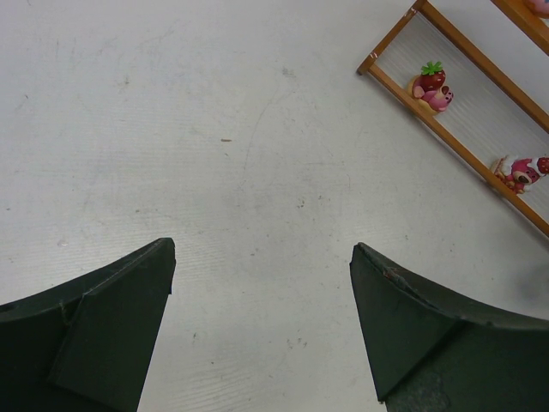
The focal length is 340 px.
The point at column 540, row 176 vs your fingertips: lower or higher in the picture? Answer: higher
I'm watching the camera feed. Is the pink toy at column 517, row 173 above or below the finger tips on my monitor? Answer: above
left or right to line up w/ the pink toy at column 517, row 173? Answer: right
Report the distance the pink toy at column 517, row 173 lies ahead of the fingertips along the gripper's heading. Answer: about 242 millimetres
